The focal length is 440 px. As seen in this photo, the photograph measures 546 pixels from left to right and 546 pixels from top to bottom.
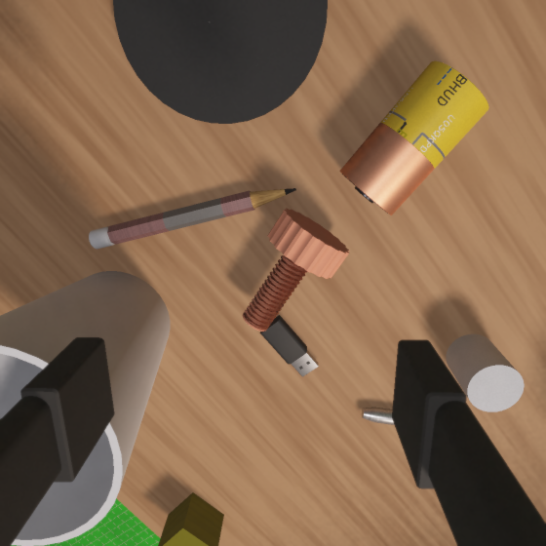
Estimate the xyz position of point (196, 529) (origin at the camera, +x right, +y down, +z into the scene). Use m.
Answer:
(-0.049, 0.163, 0.278)

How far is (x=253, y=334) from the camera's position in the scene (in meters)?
0.257

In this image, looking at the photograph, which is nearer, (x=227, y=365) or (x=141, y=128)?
(x=141, y=128)

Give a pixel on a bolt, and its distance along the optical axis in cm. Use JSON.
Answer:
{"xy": [304, 252], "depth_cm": 20.0}

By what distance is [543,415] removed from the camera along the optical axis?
0.265 metres

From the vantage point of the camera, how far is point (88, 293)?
20.2cm

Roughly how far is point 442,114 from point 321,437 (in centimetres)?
19.9

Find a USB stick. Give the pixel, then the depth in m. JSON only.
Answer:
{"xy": [290, 346], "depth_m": 0.249}

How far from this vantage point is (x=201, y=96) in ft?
0.696

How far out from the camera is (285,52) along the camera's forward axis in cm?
20.4

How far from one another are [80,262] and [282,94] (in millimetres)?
144

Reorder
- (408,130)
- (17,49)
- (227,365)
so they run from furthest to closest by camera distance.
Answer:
(227,365) > (17,49) > (408,130)

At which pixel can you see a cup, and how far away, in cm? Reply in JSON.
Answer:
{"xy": [132, 375], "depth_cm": 17.7}

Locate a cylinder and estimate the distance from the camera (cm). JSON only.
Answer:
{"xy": [484, 373], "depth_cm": 22.0}

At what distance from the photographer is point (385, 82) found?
0.210m

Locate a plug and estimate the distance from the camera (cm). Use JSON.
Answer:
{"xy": [377, 415], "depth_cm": 26.1}

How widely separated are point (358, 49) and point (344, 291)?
0.400ft

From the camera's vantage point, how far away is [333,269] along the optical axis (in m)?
0.210

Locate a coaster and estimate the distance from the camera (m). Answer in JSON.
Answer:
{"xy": [221, 52], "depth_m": 0.205}

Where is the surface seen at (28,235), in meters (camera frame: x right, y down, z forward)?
(-0.136, -0.021, 0.244)

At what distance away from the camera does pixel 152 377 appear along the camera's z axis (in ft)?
0.678

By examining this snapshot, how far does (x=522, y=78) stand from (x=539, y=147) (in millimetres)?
34

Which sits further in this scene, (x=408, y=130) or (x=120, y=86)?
(x=120, y=86)
